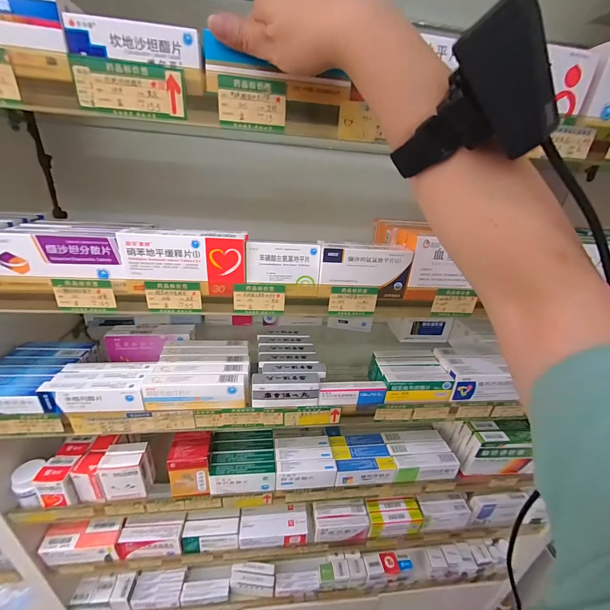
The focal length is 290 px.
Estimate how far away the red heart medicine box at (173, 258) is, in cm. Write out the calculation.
Edges: (121, 260), (245, 265)
Physical span ≈ 13.9 cm
Span in the image = √((245 − 121)² + (265 − 260)²) = 124 px
Distance = focal length × physical span / span in the image = 290 × 13.9 / 124 = 32.5 cm
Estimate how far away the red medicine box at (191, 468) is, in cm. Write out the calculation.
Edges: (189, 432), (189, 497)
Physical span ≈ 11.0 cm
Span in the image = 497 − 432 = 65 px
Distance = focal length × physical span / span in the image = 290 × 11.0 / 65 = 49.1 cm
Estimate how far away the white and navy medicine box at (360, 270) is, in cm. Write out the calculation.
Edges: (319, 268), (409, 273)
Physical span ≈ 11.1 cm
Span in the image = √((409 − 319)² + (273 − 268)²) = 90 px
Distance = focal length × physical span / span in the image = 290 × 11.1 / 90 = 35.8 cm
